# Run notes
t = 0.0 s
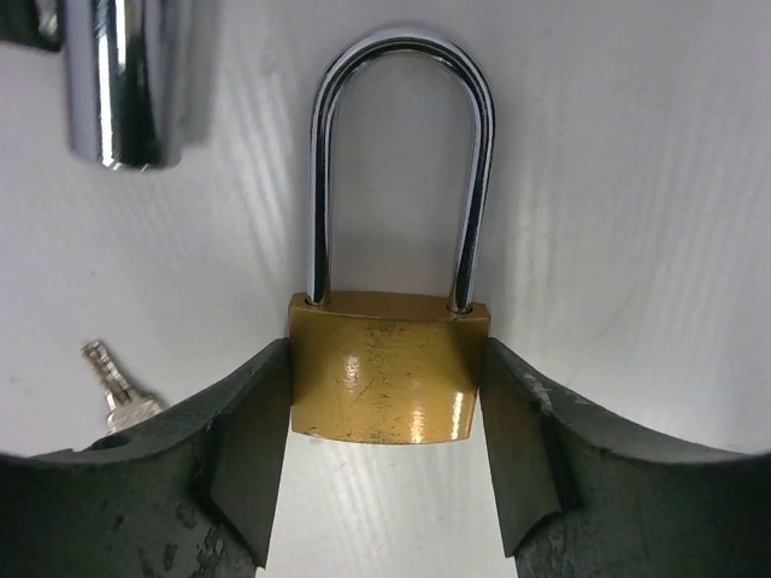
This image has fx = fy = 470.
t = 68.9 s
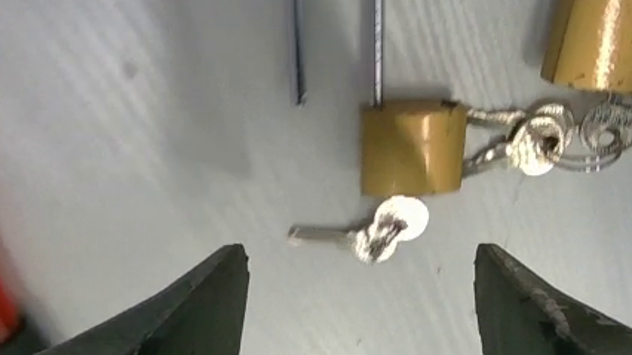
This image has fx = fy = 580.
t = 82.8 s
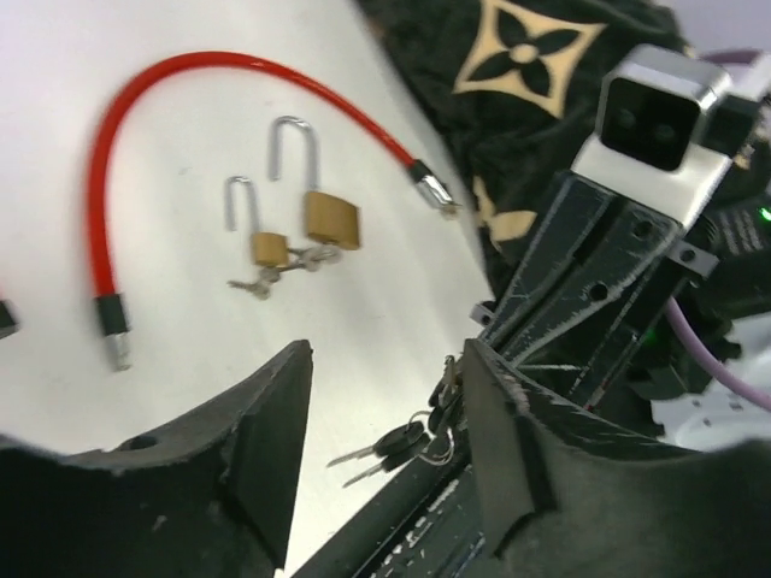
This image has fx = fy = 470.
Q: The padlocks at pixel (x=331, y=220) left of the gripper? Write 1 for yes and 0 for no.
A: 1
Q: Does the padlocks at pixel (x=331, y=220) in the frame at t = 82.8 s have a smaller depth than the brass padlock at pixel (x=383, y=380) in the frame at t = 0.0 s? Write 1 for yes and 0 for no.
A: 0
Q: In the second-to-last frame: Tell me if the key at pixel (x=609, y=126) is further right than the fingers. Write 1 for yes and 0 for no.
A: 1
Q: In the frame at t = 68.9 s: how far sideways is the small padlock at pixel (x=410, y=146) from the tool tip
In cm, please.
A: Right: 1.4 cm.
